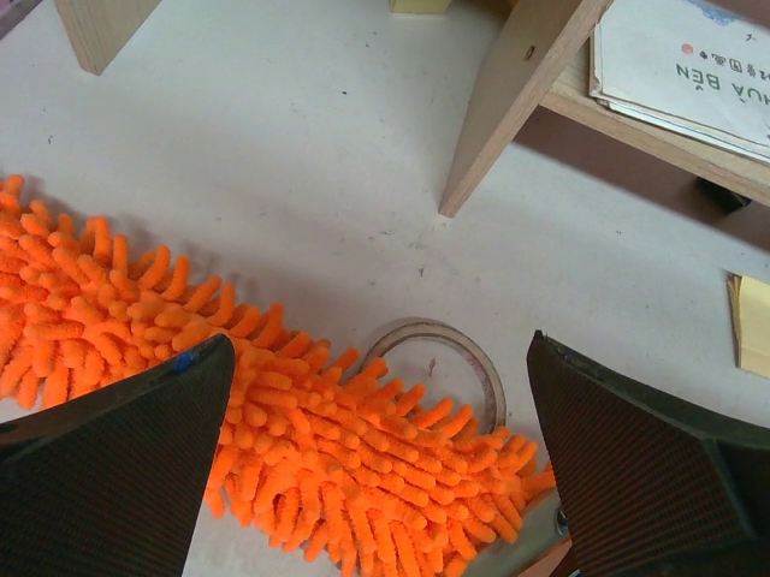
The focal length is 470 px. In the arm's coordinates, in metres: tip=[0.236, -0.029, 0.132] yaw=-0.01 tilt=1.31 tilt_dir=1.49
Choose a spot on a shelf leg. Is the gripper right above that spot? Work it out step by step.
Shelf leg: at (544, 33)
Spot straight below the gripper: (333, 398)
Gap right in the picture ≈ 0.080 m
Gap up in the picture ≈ 0.161 m
Picture right, in the arm's axes = (cos(yaw), sin(yaw)) = (cos(-0.01), sin(-0.01)) = (1.000, -0.010)
Picture up, in the arm's axes = (-sin(yaw), cos(yaw)) = (0.010, 1.000)
Move = gap right * picture right + gap up * picture up = 0.080 * (1.000, -0.010) + 0.161 * (0.010, 1.000) = (0.082, 0.160) m
Target = tip + move = (0.236, -0.029) + (0.082, 0.160) = (0.318, 0.131) m
Length of the move = sqrt(0.082^2 + 0.160^2) = 0.180 m
Lined up (within 0.02 m)? 0.180 >= 0.02, so no
